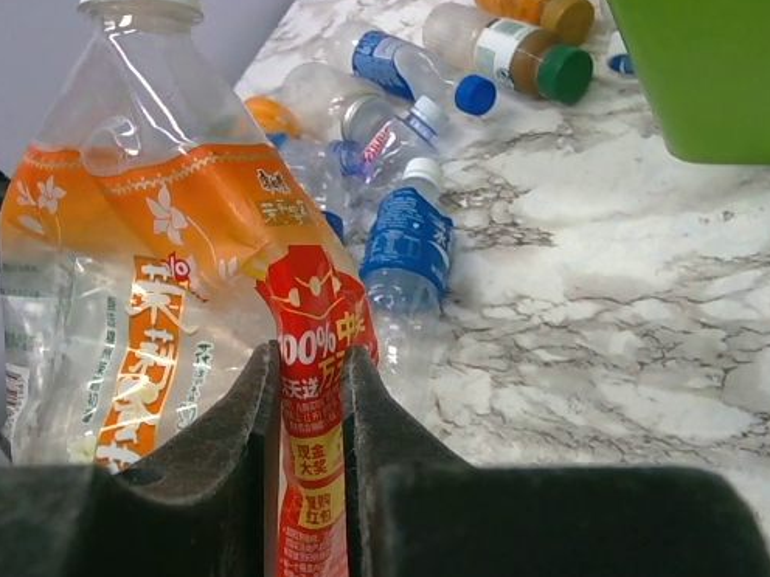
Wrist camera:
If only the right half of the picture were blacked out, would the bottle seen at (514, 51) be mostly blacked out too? Yes.
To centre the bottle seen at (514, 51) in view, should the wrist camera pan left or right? Right.
